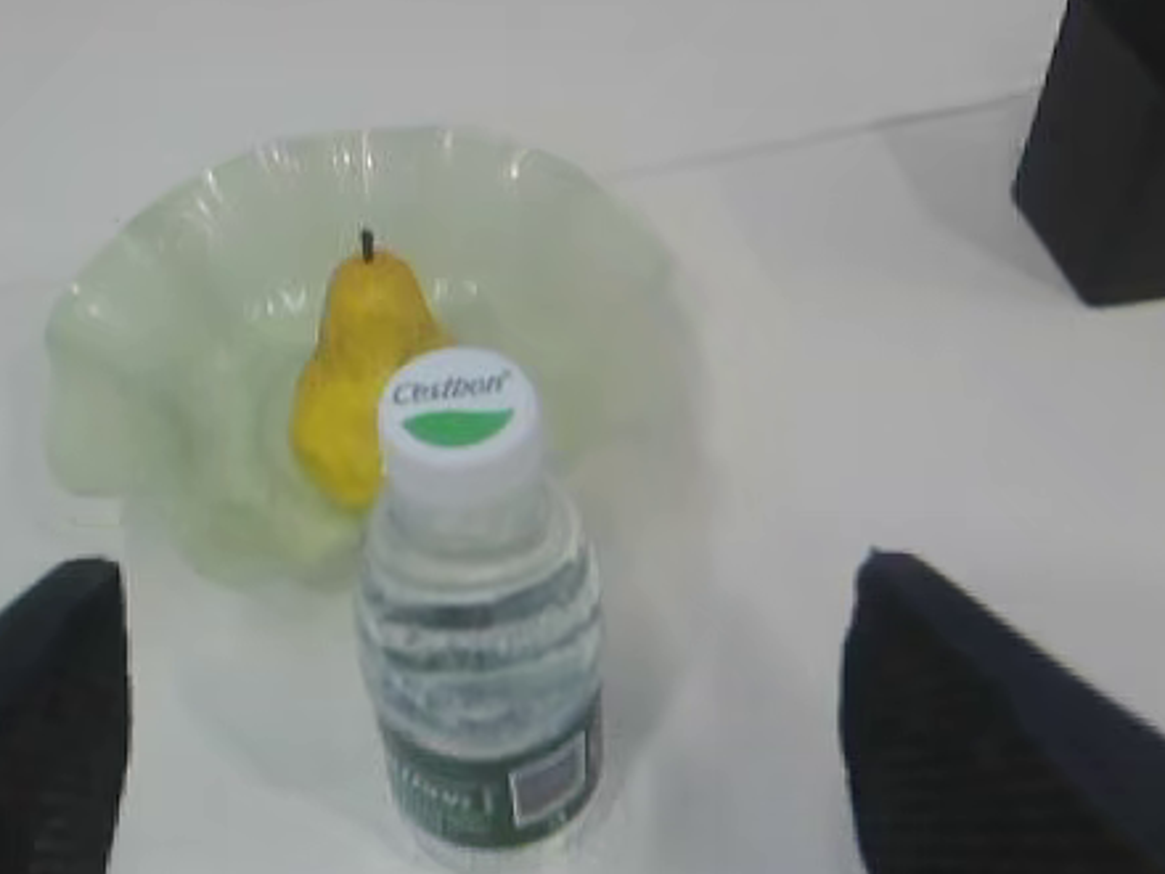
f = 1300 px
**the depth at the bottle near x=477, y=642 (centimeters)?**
27.9 cm

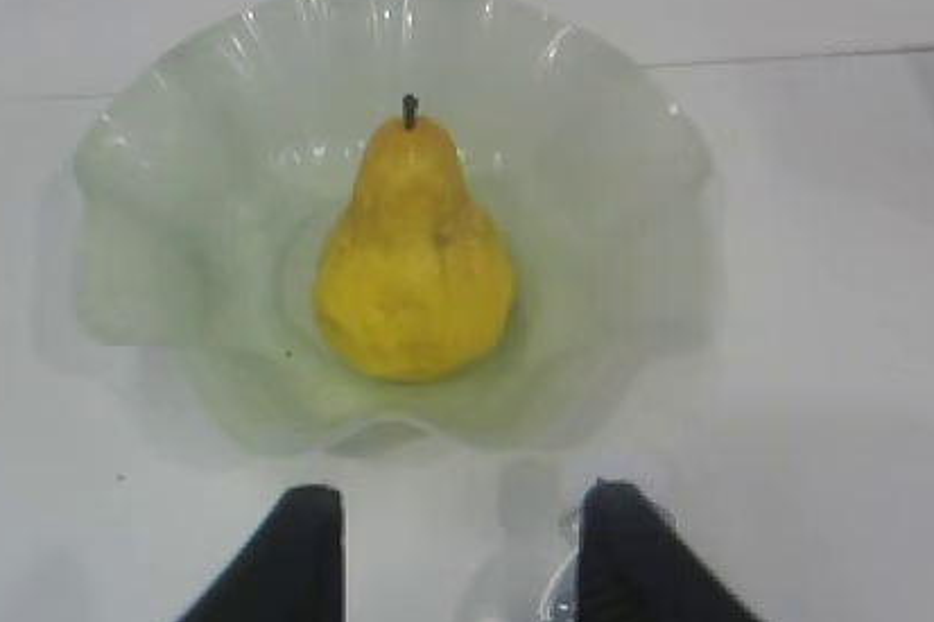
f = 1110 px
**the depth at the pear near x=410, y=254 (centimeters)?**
34.5 cm

